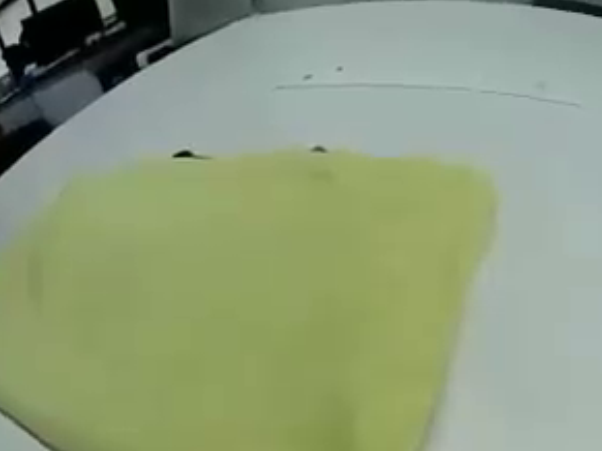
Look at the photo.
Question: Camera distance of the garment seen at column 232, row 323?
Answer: It's roughly 17.6 cm from the lens.

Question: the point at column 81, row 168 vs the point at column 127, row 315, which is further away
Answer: The point at column 81, row 168 is further.

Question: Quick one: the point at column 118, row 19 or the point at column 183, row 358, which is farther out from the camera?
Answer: The point at column 118, row 19 is further away.

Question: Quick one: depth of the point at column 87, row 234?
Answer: The point at column 87, row 234 sits about 27.7 cm away.

